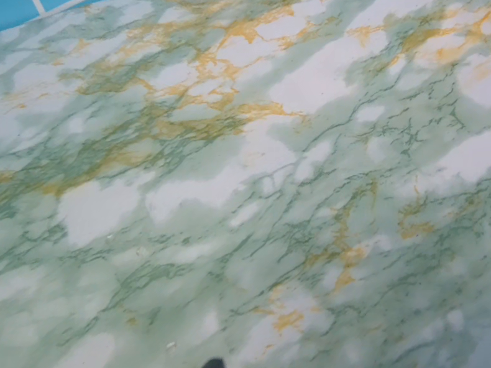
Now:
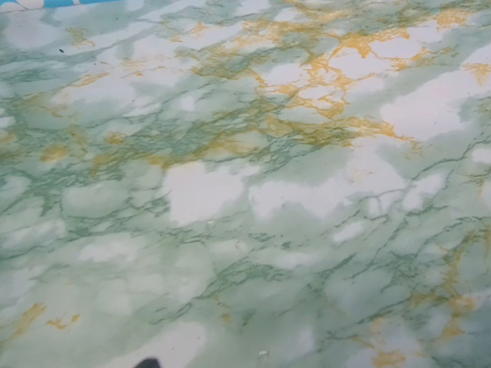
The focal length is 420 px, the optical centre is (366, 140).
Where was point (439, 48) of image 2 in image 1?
[323, 19]
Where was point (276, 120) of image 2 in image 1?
[168, 123]
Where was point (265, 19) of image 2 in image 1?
[149, 24]
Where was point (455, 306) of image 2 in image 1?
[347, 258]
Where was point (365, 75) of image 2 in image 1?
[253, 60]
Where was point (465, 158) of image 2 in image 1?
[351, 121]
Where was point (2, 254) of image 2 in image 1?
out of view
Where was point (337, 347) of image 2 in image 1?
[240, 322]
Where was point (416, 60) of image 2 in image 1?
[302, 35]
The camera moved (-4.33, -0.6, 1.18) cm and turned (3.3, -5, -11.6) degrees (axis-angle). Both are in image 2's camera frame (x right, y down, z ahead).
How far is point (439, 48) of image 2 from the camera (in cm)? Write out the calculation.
Same point in image 1: (323, 19)
Lens distortion: small, but non-square pixels can throw off triangulation
Depth ~ 31.1 cm
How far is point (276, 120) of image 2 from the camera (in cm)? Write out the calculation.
Same point in image 1: (168, 123)
Lens distortion: small
Without the rotation = (168, 123) rotated by (-3.3, 5, 11.6) degrees = (216, 113)
Shift in x = 216 - 276 = -60 px
Pixels from centre = 216 - 366 = -150 px
Depth = (focal length * move right - pixels from centre * move ahead) / shift = (420 * (-4.33) - (-150) * 1.18) / (-60) = (-1818.6 - (-177)) / (-60) = -1641.6 / (-60) = 27.4 cm
